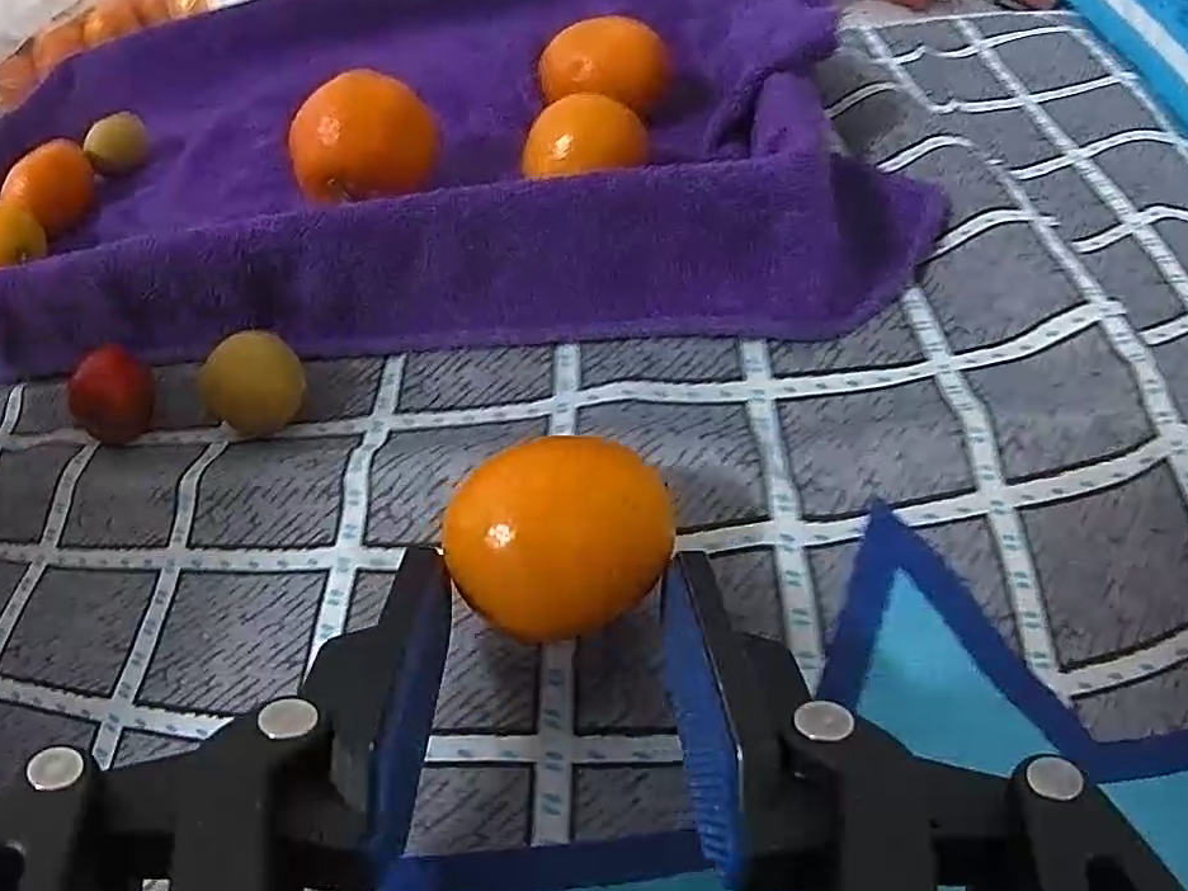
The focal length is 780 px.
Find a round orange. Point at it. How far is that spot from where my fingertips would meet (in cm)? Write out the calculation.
Where the fingertips would meet: pixel (562, 589), depth ~ 12.9 cm
Round orange: pixel (556, 538), depth ~ 10.9 cm
Forward = object depth - fingertip depth = 10.9 - 12.9 = -2.0 cm
Right of the fingertips ~ -0.1 cm
Down from the fingertips ~ -1.3 cm
Total distance = sqrt(forward**2 + right**2 + down**2) = sqrt((-2.0)**2 + (-0.1)**2 + (-1.3)**2) = 2.4 cm
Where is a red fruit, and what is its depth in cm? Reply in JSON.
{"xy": [112, 394], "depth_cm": 17.4}
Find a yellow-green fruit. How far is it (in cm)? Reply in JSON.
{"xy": [251, 381], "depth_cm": 16.8}
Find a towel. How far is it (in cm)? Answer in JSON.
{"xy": [414, 273], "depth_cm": 17.5}
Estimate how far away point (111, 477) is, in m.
0.172
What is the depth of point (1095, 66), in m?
0.221
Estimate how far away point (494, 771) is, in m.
0.113
